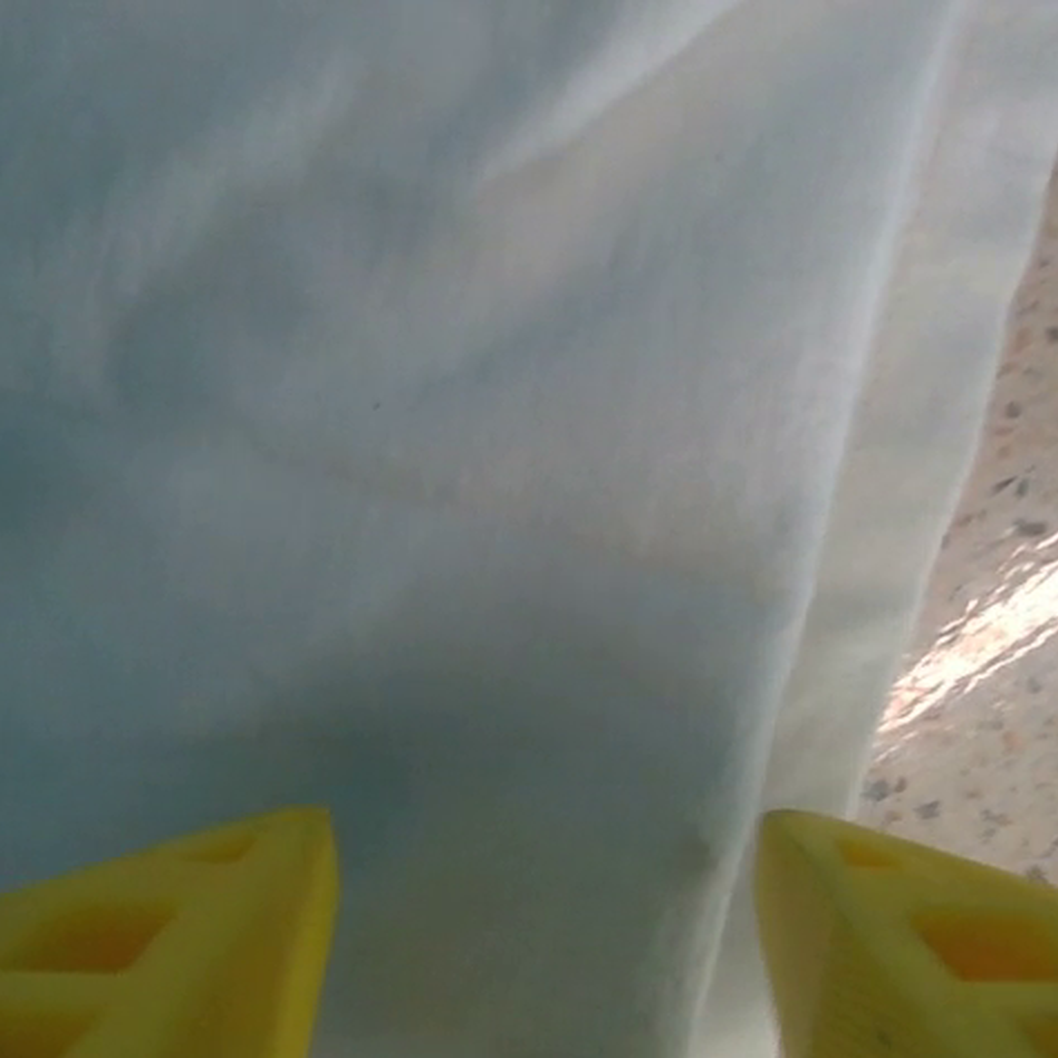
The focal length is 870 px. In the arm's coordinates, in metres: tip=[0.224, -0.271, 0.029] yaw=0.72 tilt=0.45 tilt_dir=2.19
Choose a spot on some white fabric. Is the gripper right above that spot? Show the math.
White fabric: pixel (376, 445)
Going straight down, the gripper lands at: (537, 809)
Offset right in the image ≈ -0.019 m
Offset up in the image ≈ 0.045 m
Image right, in the arm's axes = (cos(yaw), sin(yaw)) = (cos(0.72), sin(0.72)) = (0.752, 0.659)
Image up, in the arm's axes = (-sin(yaw), cos(yaw)) = (-0.659, 0.752)
Move = offset right × image right + offset up × image up = -0.019 × (0.752, 0.659) + 0.045 × (-0.659, 0.752) = (-0.044, 0.021) m
Target = tip + move = (0.224, -0.271) + (-0.044, 0.021) = (0.180, -0.250) m
Length of the move = √((-0.044)² + 0.021²) = 0.049 m
Lined up (within 0.02 m)? 0.049 ≥ 0.02, so no
